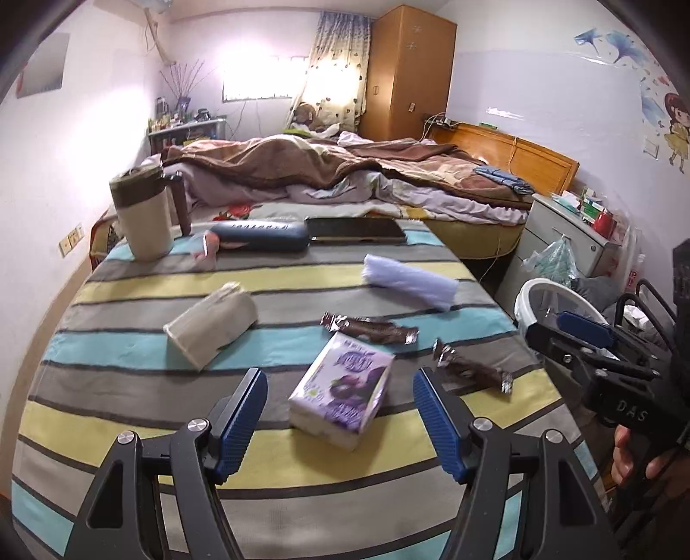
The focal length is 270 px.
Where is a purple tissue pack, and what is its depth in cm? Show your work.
Position in the image: (342, 390)
Edge pixels: (305, 373), (380, 406)
Apparent size = √((380 - 305)² + (406 - 373)²) = 82 px
True size ≈ 5.3 cm
Distance = focal length · true size / apparent size = 270 · 5.3 / 82 = 17.5 cm
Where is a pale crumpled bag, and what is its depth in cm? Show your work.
Position in the image: (408, 282)
Edge pixels: (363, 268), (454, 296)
Apparent size = √((454 - 363)² + (296 - 268)²) = 95 px
True size ≈ 11.0 cm
Distance = focal length · true size / apparent size = 270 · 11.0 / 95 = 31.3 cm
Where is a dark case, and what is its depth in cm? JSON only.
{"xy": [263, 237], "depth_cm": 33.9}
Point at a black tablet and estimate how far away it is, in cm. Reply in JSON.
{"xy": [355, 228], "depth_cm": 41.0}
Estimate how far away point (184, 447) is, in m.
0.061
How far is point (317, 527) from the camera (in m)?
0.117
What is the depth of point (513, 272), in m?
1.013
